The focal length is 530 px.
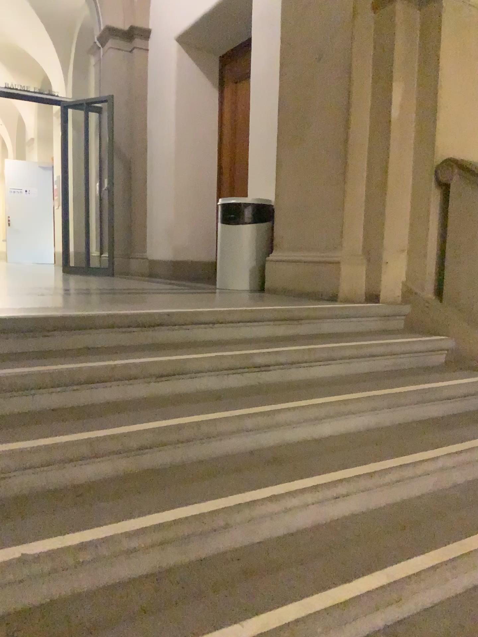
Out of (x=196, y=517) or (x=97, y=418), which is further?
(x=97, y=418)

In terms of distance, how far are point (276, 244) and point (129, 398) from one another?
2187mm

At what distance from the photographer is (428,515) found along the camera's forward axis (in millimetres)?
1834

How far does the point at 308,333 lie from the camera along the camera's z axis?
2.70 m

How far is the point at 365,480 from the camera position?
1825mm

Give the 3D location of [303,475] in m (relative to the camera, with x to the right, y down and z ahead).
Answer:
(0.22, 0.54, 1.75)

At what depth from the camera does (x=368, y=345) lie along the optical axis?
2705 mm

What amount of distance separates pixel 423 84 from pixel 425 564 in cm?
263

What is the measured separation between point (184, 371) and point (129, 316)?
1.30ft

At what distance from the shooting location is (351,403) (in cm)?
217

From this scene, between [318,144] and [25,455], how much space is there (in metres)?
2.57

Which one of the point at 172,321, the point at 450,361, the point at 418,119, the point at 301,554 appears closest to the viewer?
the point at 301,554

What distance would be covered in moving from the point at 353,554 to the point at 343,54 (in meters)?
2.81

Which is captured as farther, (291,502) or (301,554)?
(291,502)

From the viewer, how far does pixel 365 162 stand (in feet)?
10.6

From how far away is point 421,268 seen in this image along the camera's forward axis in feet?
10.4

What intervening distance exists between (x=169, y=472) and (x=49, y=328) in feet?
2.86

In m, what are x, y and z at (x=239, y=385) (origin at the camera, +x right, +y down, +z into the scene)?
(0.00, 0.31, 2.18)

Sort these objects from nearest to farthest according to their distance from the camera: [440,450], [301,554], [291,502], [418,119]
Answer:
[301,554]
[291,502]
[440,450]
[418,119]

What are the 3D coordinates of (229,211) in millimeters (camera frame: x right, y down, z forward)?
(-73, -812, 4297)

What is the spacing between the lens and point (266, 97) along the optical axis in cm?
442

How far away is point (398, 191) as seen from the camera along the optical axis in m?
3.16

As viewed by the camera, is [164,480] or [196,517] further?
[164,480]
